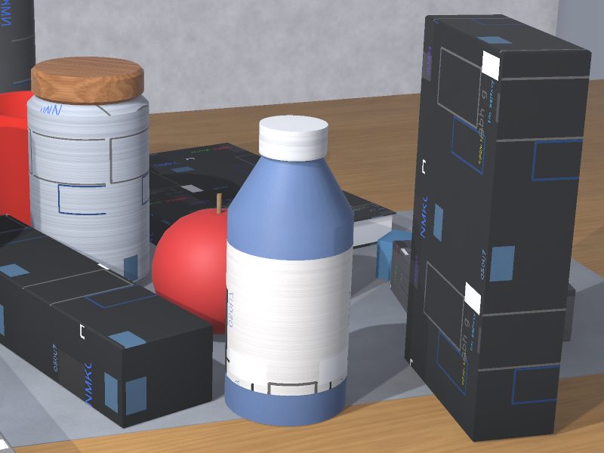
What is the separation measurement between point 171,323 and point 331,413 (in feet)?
0.272

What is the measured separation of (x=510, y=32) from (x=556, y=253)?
0.098 metres

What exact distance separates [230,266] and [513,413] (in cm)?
14.0

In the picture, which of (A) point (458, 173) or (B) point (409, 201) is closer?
(A) point (458, 173)

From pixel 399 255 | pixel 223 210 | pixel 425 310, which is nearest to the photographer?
pixel 425 310

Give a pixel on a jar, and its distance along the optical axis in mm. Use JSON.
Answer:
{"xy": [91, 159], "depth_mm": 709}

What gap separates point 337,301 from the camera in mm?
587

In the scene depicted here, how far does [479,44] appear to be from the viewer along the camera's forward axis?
0.556 meters

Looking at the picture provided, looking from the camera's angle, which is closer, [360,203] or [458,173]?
[458,173]

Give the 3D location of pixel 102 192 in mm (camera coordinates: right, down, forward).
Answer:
(-107, -18, 716)

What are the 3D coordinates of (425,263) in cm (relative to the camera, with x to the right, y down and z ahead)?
(5.9, 1.7, 63.3)

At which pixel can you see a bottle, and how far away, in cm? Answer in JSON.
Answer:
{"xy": [288, 281], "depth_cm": 57.4}

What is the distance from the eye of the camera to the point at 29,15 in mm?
886

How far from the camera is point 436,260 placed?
0.619 meters

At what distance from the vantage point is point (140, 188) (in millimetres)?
733

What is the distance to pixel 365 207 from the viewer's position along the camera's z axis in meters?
0.850

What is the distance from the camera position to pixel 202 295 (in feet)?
2.166

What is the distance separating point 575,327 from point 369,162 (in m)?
0.337

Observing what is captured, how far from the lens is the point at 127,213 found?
729 mm
